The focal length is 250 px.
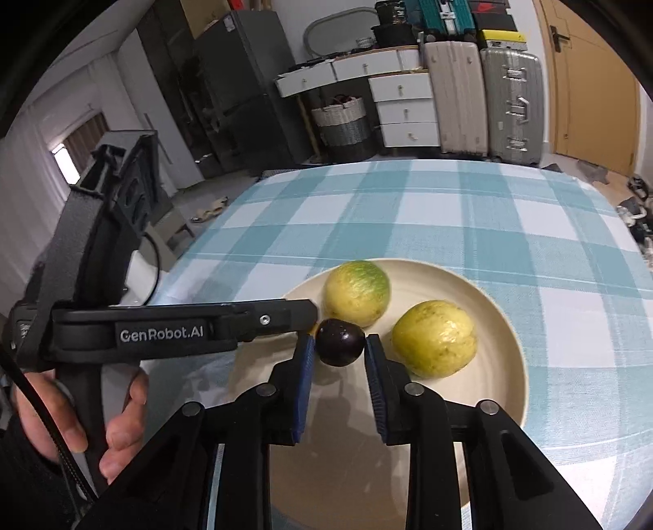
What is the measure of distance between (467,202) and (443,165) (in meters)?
0.12

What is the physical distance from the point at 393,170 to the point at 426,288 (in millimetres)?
266

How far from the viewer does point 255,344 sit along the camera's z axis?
187 millimetres

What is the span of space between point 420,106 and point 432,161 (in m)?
1.14

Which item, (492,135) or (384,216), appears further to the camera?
(492,135)

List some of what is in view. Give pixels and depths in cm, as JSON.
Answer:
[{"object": "basket", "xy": [343, 122], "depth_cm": 136.2}, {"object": "cream plate", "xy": [502, 326], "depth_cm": 13.6}, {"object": "dark purple plum", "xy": [340, 341], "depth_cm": 12.2}]

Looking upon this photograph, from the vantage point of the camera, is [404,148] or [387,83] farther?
[404,148]

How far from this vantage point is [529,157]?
986 millimetres

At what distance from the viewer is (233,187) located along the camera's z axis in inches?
78.69

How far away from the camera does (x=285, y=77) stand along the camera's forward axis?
1203 mm

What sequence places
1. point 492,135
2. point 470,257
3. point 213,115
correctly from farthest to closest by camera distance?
point 213,115 → point 492,135 → point 470,257

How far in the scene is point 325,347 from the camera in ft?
0.40

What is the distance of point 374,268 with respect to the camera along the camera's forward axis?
17.2 cm

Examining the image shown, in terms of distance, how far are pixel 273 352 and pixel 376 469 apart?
0.12 m

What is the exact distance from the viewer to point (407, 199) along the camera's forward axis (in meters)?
0.30

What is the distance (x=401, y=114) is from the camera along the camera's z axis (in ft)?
3.97

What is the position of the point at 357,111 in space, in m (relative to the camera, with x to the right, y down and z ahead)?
(0.119, -1.095, 1.325)

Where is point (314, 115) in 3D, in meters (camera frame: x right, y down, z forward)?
(-0.164, -1.134, 1.422)
